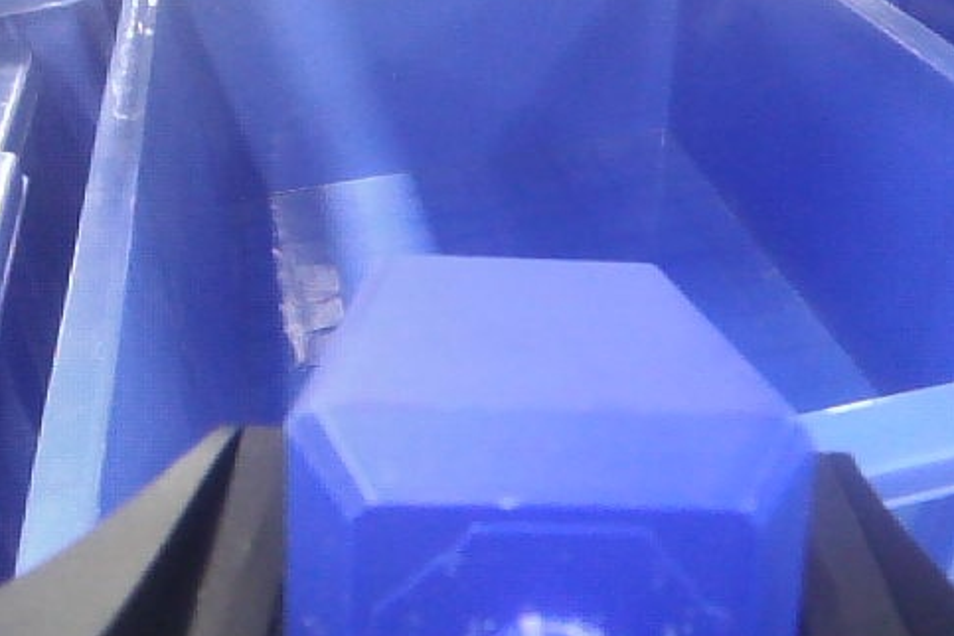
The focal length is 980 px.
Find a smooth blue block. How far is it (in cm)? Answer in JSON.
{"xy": [550, 484], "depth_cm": 7.1}
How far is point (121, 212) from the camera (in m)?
0.34
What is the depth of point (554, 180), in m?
0.66
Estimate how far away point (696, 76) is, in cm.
64.3
